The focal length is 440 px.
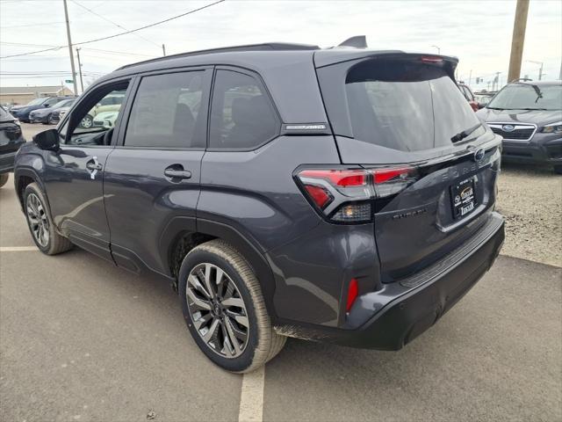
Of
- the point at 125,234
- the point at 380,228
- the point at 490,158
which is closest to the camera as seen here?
the point at 380,228

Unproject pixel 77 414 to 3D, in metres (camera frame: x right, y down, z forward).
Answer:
(-1.08, 1.08, 2.33)

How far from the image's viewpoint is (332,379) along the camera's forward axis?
2598mm

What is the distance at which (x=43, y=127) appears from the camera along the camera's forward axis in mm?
22094

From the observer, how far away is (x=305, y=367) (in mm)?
2719

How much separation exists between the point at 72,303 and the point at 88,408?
1.38 m

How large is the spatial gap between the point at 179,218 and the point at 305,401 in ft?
4.14

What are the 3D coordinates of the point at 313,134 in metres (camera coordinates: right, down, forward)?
(0.15, -0.37, 2.10)

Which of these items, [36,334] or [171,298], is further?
[171,298]

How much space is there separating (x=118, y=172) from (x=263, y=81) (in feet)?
4.46

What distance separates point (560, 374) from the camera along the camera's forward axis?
8.60 ft

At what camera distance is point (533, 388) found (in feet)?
8.19

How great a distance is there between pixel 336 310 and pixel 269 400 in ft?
2.49

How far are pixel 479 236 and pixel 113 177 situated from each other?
2.47 meters

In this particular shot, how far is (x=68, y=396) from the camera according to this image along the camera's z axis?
8.09ft

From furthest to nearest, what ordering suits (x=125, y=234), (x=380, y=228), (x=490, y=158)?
(x=125, y=234), (x=490, y=158), (x=380, y=228)

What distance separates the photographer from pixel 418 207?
211 centimetres

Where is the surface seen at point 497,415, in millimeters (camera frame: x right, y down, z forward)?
(1129, 1064, 2291)

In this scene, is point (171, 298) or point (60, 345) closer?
point (60, 345)

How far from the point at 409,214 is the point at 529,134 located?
6.83 meters

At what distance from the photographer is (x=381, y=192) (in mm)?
1969

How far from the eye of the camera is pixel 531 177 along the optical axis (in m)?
7.73

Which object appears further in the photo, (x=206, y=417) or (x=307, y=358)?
(x=307, y=358)
